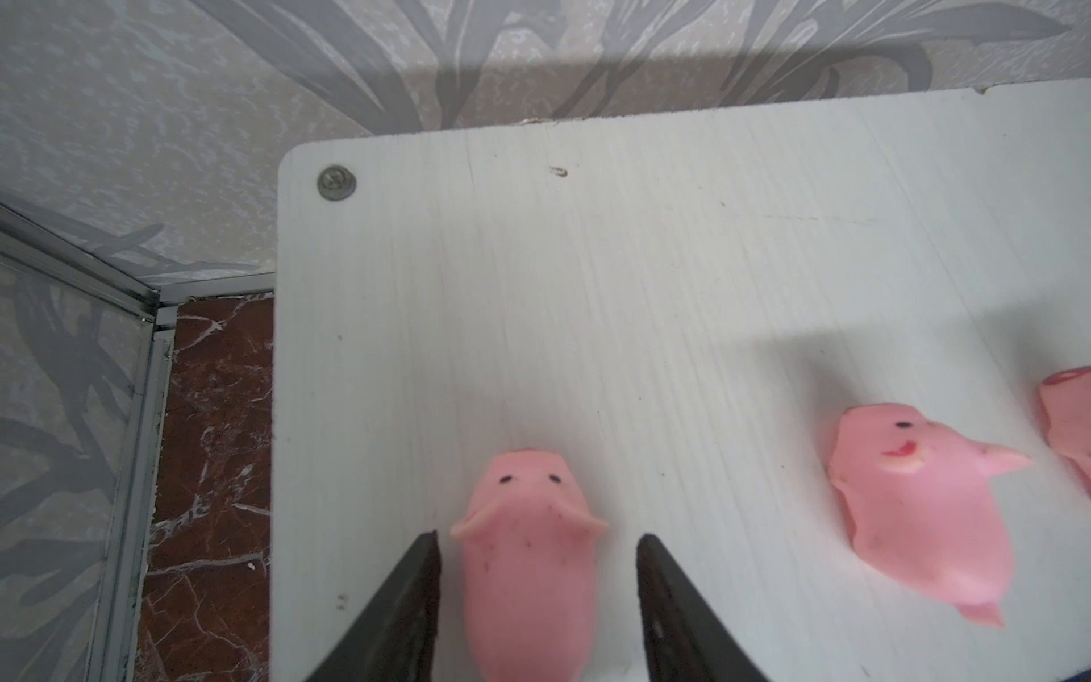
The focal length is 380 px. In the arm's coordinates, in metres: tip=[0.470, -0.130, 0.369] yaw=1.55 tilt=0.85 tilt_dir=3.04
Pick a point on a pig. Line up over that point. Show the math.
Pig: pixel (529, 569)
Spot straight below the gripper: (540, 561)
Error right in the image ≈ -0.004 m
Error up in the image ≈ 0.001 m
Image right, in the arm's axes = (cos(yaw), sin(yaw)) = (cos(1.55), sin(1.55)) = (0.021, 1.000)
Image up, in the arm's axes = (-sin(yaw), cos(yaw)) = (-1.000, 0.021)
Move = error right × image right + error up × image up = -0.004 × (0.021, 1.000) + 0.001 × (-1.000, 0.021) = (-0.001, -0.004) m
New position = tip + move = (0.470, -0.130) + (-0.001, -0.004) = (0.469, -0.134) m
Length of the move = √((-0.001)² + (-0.004)²) = 0.004 m
Lined up before moving (within 0.02 m)? 0.004 < 0.02, so yes
